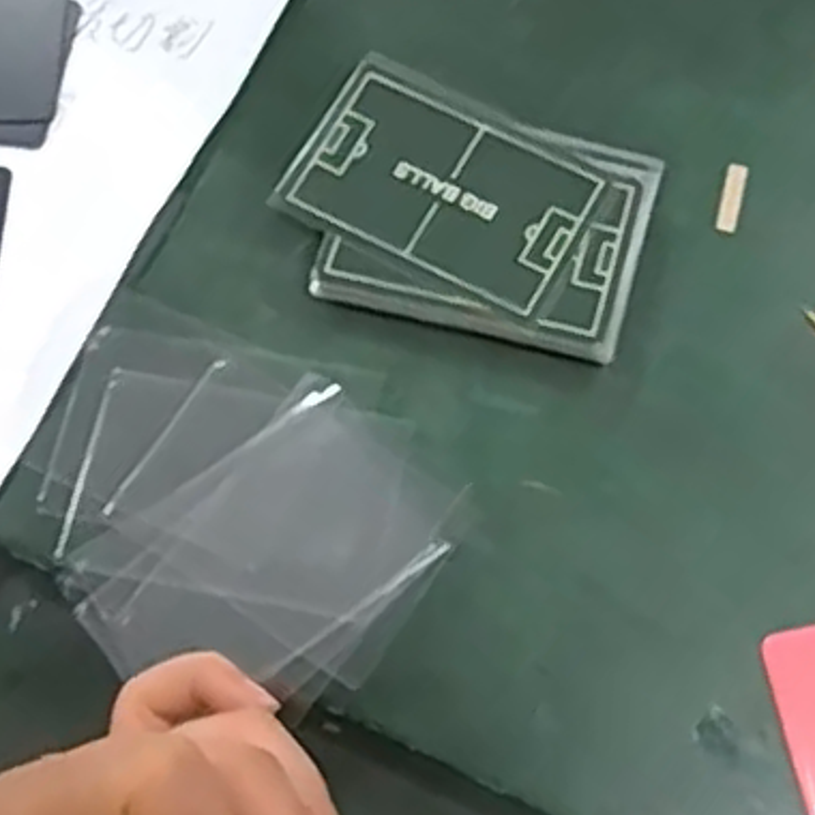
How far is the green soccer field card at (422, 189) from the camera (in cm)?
35.0
